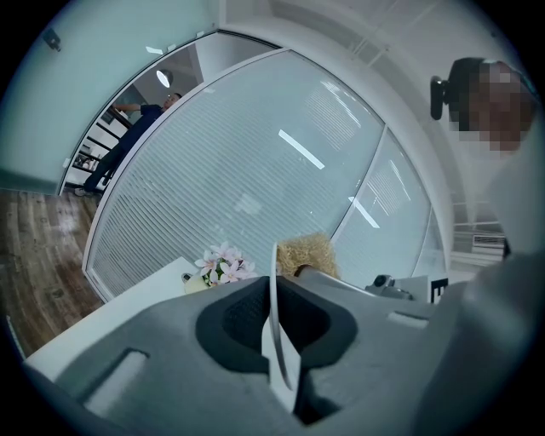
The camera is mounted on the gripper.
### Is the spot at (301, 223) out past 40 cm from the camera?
yep

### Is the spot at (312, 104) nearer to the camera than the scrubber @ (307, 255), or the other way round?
scrubber @ (307, 255)

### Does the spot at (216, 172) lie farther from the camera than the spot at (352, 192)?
nope

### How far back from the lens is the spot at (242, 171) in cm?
55.6

